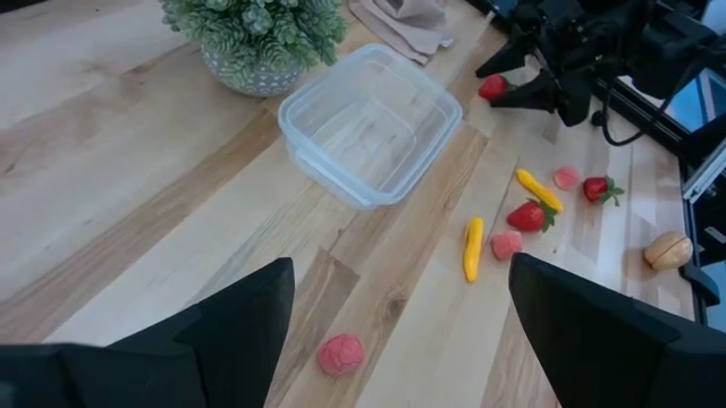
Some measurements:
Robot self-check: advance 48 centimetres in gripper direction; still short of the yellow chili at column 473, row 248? Nope.
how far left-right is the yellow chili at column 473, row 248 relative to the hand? 8.9 centimetres to the right.
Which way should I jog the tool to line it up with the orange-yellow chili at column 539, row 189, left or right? Right.
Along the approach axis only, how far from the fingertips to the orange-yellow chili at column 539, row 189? 31.5 centimetres.
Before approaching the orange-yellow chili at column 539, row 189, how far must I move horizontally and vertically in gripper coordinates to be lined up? 19.1 centimetres to the right / 7.1 centimetres down.
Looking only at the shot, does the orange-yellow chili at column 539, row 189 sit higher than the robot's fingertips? Yep.
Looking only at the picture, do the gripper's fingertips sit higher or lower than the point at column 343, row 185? Lower.
